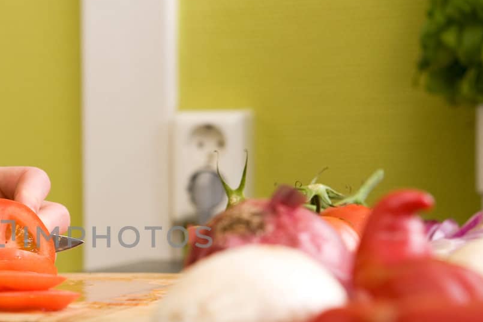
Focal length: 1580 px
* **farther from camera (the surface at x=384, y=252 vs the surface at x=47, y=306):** The surface at x=47, y=306
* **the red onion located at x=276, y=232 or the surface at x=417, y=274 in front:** The surface at x=417, y=274
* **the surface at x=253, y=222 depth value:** 70.2 centimeters
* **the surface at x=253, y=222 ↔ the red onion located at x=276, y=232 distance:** 1.5 centimeters
